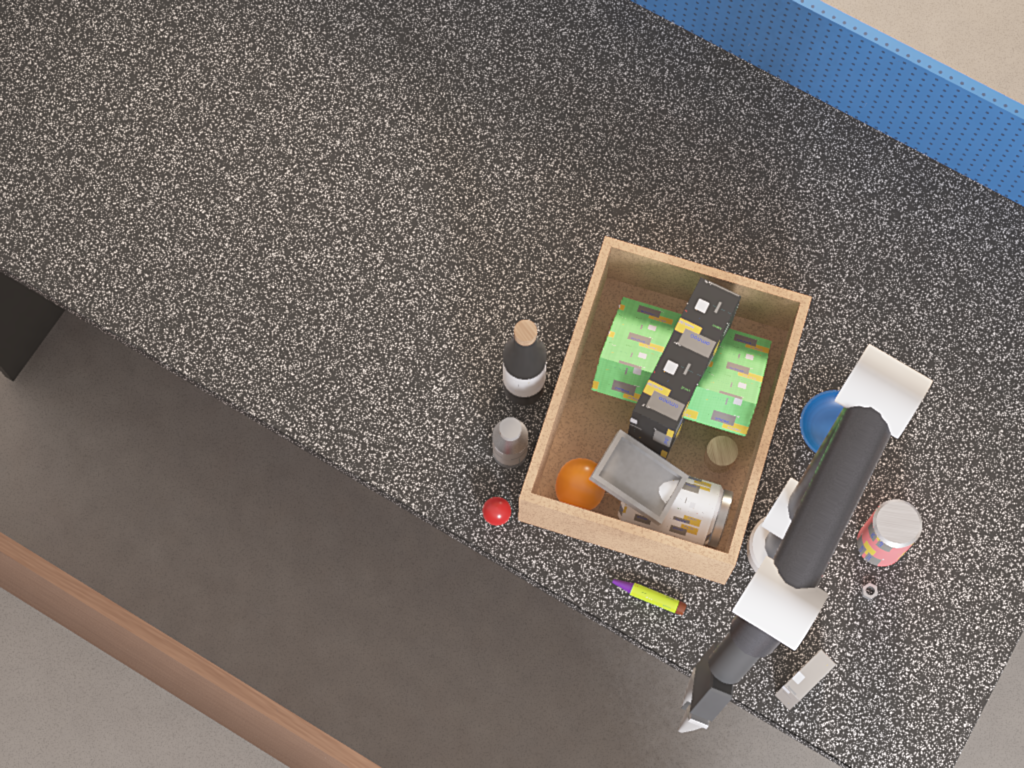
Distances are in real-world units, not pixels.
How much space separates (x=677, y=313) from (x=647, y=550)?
35.1 cm

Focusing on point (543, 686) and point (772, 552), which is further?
point (543, 686)

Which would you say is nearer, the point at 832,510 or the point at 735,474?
the point at 832,510

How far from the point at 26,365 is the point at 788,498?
1828 mm

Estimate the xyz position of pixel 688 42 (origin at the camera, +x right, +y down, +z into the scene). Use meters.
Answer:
(0.271, -0.525, 2.748)

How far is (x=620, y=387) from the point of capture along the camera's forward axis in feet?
8.069

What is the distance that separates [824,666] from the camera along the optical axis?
7.736 feet

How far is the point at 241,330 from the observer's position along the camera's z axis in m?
2.598

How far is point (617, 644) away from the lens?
11.067 feet

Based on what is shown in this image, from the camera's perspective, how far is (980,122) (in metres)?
2.534

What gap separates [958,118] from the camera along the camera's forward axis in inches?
100.61

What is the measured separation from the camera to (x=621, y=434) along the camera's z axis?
2.431 m

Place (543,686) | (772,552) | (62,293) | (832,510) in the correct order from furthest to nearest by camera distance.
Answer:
1. (543,686)
2. (62,293)
3. (772,552)
4. (832,510)

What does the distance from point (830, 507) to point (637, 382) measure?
527 millimetres

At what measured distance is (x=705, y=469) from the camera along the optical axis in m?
2.531

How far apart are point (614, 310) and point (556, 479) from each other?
28.3 cm

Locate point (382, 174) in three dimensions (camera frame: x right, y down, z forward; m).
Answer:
(-0.194, -0.313, 2.677)

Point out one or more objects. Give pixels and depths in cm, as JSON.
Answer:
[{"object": "ball", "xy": [496, 511], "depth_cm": 247.4}, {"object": "can", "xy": [889, 532], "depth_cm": 238.1}]
